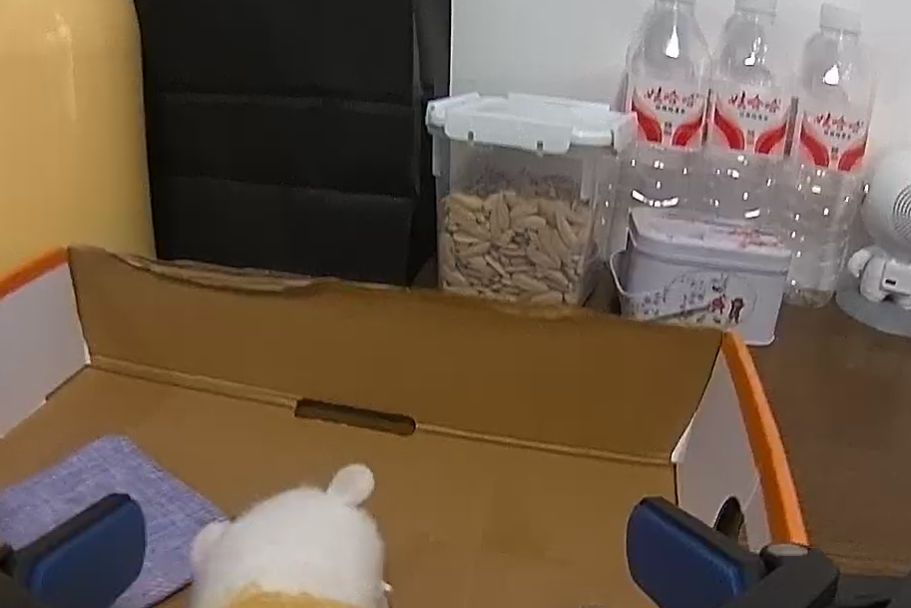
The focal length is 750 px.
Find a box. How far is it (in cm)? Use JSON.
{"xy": [528, 171], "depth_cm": 42.9}
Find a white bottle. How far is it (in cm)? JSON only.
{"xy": [838, 76], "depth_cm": 43.1}
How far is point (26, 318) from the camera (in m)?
0.331
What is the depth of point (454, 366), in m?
0.324
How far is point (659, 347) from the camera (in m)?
0.293
